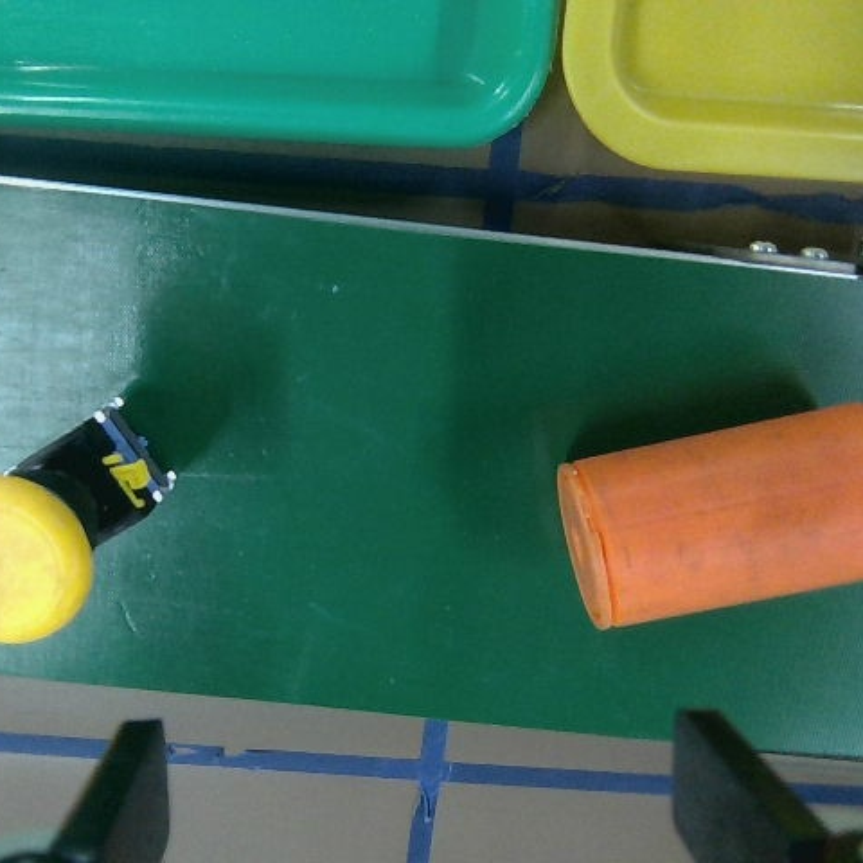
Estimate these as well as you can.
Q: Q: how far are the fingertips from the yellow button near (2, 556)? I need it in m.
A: 0.099
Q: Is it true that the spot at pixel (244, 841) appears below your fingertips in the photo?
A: yes
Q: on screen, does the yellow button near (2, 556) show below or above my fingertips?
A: above
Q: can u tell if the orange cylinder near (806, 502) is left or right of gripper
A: right
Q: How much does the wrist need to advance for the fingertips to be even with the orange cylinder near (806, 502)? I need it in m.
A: 0.058
